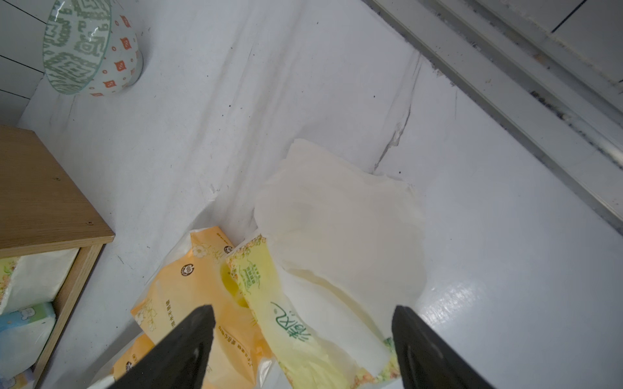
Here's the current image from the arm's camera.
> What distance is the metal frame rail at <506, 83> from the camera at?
16.7 cm
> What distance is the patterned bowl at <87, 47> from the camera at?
25.1 cm
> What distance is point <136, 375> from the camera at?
6.1 cm
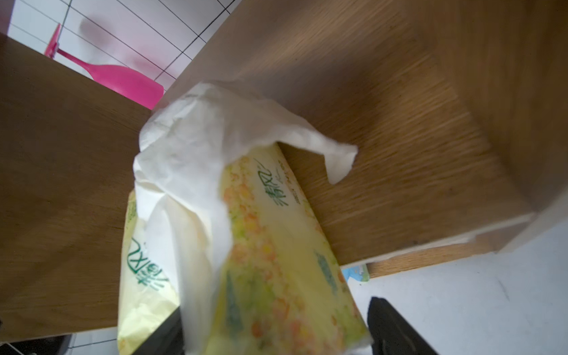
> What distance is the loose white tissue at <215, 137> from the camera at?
8.7 cm
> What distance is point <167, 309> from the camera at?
8.2 cm
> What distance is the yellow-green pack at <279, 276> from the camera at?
7.5 cm
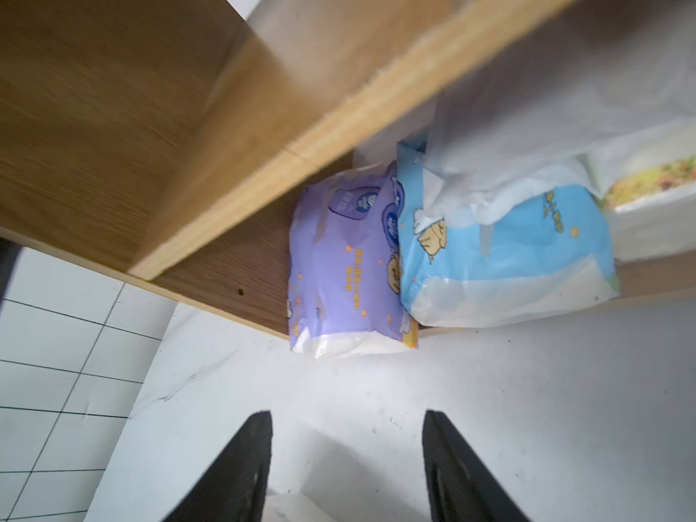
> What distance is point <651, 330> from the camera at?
14.0 cm
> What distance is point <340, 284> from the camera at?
19.5 cm
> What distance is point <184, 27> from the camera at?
24.3 cm
